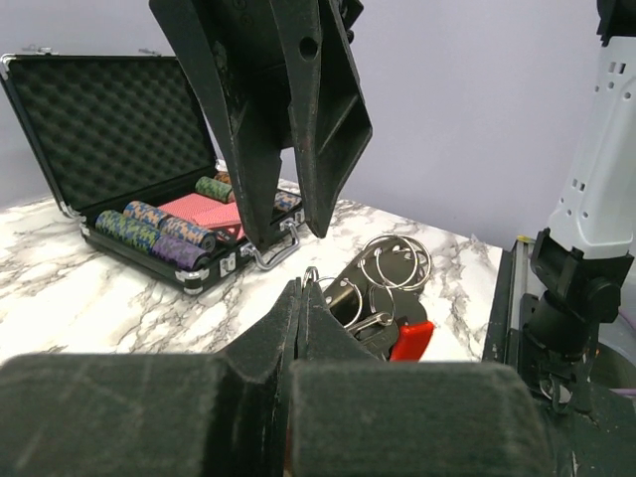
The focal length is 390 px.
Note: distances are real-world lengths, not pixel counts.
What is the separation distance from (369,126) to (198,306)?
1.086 ft

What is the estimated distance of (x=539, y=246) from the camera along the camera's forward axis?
0.430 meters

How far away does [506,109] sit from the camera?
25.77 inches

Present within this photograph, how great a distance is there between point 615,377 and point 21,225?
0.806m

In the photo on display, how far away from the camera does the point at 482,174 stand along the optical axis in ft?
2.344

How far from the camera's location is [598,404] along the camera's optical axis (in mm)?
402

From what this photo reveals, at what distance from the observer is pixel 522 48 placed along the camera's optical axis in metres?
0.608

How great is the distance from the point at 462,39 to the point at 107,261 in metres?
0.644

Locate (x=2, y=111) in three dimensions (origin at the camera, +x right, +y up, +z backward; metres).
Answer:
(-0.465, 0.192, -0.563)

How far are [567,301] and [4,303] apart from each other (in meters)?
0.602

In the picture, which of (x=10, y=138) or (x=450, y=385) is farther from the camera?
(x=10, y=138)

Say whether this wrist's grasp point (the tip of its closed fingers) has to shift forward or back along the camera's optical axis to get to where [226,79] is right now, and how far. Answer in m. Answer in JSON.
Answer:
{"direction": "forward", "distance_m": 0.033}

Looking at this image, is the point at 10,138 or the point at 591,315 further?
the point at 10,138

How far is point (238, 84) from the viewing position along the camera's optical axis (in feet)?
0.625

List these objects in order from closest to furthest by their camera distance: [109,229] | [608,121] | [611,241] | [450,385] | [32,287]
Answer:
[450,385]
[608,121]
[611,241]
[32,287]
[109,229]

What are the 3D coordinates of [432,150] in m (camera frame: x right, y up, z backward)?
(0.211, 0.175, -0.732)

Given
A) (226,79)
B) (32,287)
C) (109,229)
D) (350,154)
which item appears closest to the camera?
(226,79)

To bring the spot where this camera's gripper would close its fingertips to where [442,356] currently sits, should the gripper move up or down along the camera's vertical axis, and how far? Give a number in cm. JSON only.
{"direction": "down", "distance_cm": 11.0}

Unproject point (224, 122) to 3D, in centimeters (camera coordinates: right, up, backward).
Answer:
(-4.5, 5.6, -18.1)

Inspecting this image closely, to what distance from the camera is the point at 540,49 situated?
1.966 feet

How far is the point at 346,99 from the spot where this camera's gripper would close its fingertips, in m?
0.107

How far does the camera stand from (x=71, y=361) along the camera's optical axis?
34 millimetres

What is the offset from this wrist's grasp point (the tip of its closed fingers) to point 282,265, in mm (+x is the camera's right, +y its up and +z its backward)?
(-48, -14, -409)

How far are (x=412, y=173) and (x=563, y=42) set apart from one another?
310 mm

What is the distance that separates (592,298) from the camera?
1.251 feet

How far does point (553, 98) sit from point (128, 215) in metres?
0.679

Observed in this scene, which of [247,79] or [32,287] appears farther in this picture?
[32,287]
